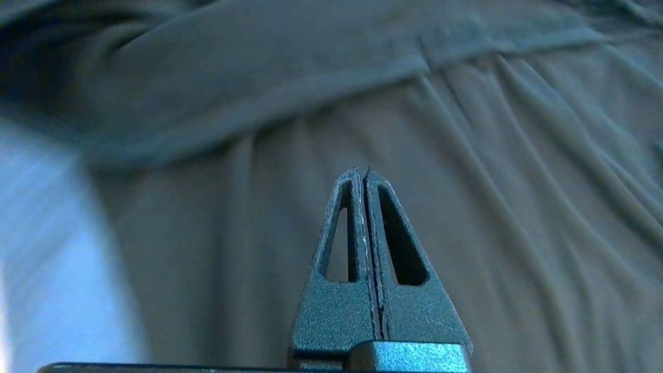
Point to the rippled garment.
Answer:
(518, 206)

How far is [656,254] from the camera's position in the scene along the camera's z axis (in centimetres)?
22.0
